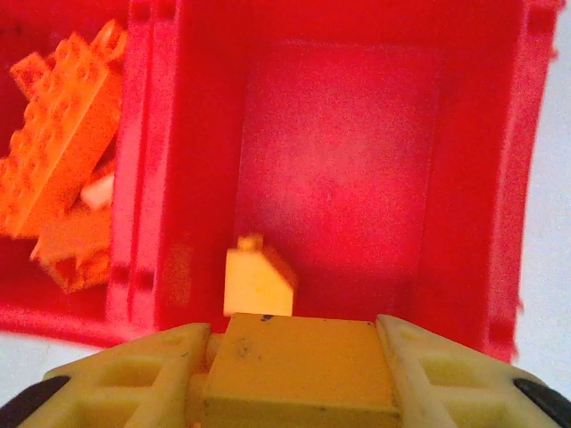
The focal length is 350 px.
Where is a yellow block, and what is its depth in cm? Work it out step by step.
Pixel: (284, 372)
Edges: (211, 370), (389, 370)
Span in the image = 389 - 211 = 178 px
True span ≈ 3.6 cm
Distance from the camera = focal length * true span / span in the image = 350 * 3.6 / 178 = 7.1 cm
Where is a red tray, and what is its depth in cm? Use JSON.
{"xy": [355, 131], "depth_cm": 17.8}
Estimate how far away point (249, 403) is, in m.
0.06
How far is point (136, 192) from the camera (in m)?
0.12
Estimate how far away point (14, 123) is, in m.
0.19
